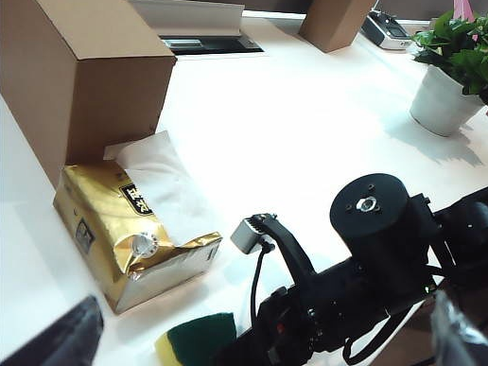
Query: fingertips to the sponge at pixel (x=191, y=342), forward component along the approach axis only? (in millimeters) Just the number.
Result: 169
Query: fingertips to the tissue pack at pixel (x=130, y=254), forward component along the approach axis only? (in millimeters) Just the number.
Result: 208
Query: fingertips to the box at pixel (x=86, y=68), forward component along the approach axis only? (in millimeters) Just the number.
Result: 277
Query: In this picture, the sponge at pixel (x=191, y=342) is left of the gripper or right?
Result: left
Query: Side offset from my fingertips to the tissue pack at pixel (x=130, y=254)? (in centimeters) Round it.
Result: left 14
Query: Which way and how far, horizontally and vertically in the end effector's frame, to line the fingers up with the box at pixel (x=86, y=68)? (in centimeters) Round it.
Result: left 18 / down 4
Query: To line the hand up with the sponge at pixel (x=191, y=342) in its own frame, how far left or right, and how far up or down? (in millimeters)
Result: left 90 / down 244
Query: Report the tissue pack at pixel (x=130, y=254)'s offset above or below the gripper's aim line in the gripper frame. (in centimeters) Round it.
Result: down 18
